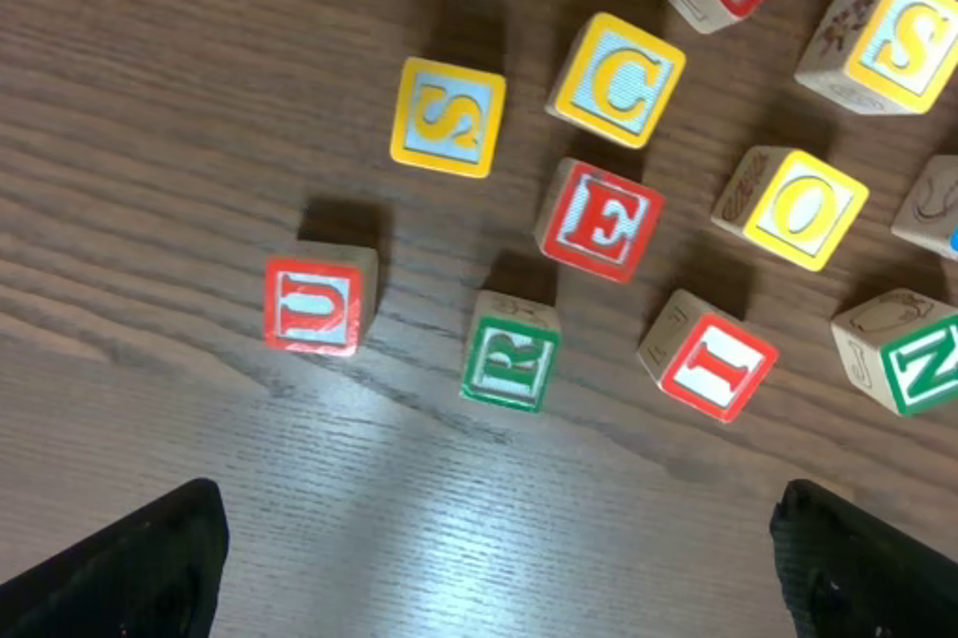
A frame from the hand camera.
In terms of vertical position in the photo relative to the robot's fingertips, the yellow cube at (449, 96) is further up.
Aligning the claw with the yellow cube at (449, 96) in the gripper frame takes 1 centimetre to the left and 5 centimetres up.
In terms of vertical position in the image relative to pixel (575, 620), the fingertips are further up.
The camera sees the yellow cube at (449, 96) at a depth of 17 centimetres.
